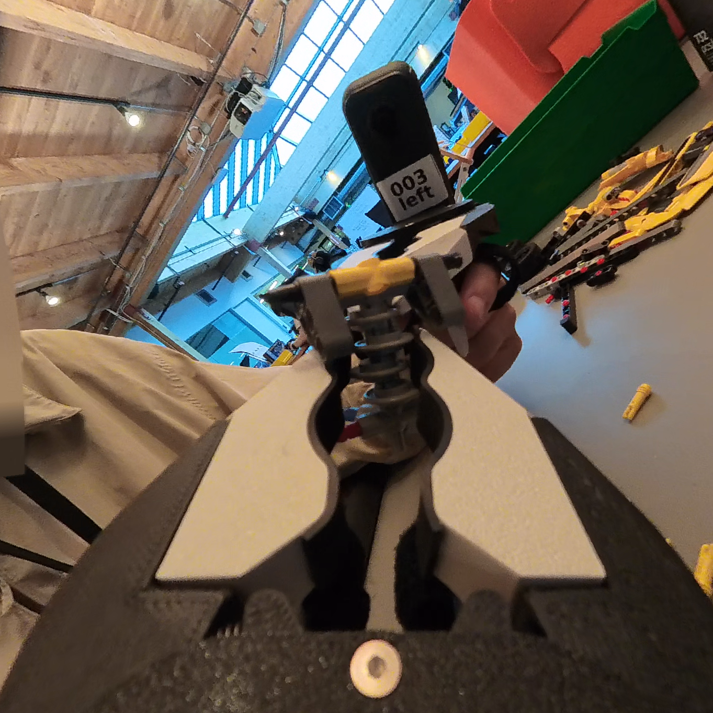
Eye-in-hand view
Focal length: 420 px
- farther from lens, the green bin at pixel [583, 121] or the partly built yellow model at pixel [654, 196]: the green bin
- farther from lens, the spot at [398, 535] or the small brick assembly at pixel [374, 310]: the spot at [398, 535]
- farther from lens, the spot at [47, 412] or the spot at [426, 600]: the spot at [47, 412]
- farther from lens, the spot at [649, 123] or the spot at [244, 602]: the spot at [649, 123]
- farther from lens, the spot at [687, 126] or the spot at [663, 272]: the spot at [687, 126]
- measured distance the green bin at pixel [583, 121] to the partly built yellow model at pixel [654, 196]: 21.0 centimeters
